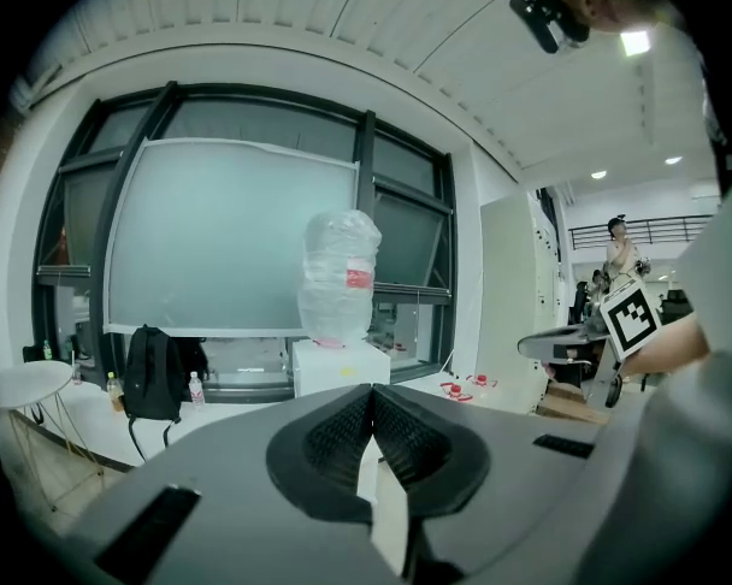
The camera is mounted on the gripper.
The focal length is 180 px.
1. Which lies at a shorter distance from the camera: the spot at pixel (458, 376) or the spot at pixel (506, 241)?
Closer: the spot at pixel (506, 241)
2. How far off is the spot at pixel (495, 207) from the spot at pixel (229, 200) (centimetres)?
Just about 187.3 cm.
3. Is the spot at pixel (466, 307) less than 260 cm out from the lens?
Yep
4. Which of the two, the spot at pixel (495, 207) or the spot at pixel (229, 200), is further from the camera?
The spot at pixel (495, 207) is further.
